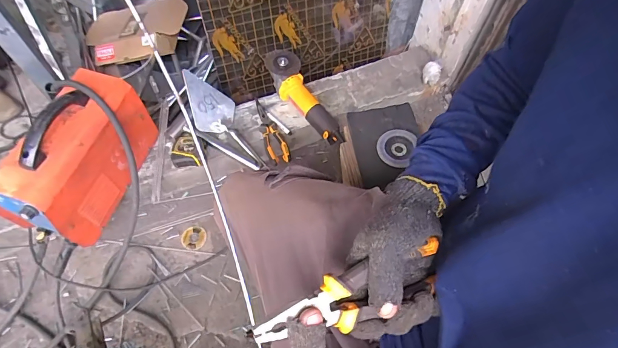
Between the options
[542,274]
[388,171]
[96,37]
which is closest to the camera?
[542,274]

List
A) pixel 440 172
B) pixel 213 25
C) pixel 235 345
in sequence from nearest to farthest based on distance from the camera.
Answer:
pixel 440 172, pixel 235 345, pixel 213 25

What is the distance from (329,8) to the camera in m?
1.00

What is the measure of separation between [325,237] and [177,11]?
1.21 metres

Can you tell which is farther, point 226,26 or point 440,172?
point 226,26

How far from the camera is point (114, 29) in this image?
4.287 ft

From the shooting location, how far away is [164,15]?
52.53 inches

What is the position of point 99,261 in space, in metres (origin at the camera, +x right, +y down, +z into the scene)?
(-0.515, 0.213, 0.879)

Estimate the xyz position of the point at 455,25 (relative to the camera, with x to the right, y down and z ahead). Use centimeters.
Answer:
(40.2, -40.7, 97.9)

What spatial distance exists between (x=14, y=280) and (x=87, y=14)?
3.363 ft

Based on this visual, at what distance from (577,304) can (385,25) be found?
1075mm

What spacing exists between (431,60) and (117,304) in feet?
3.44

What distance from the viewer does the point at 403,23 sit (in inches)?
46.47

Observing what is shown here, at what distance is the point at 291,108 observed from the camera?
1006 millimetres

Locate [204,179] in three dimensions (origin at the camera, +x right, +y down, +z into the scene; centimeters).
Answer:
(-28.5, 1.6, 97.8)

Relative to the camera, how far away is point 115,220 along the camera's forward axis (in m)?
0.92

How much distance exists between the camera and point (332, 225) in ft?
1.68

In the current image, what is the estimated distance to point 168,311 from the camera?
32.81 inches

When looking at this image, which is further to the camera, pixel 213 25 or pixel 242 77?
pixel 242 77

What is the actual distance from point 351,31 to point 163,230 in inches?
30.71

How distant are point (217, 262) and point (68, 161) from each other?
1.293 ft
